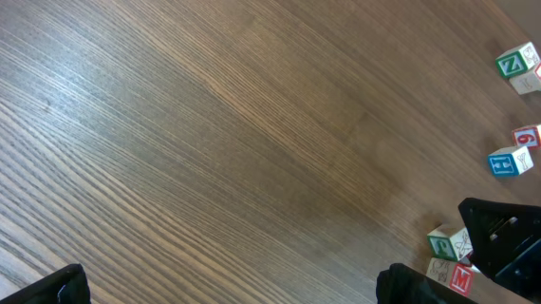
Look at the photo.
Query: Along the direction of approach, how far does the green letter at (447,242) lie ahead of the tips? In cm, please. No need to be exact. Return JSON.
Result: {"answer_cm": 21}
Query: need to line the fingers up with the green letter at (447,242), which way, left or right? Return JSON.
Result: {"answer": "right"}
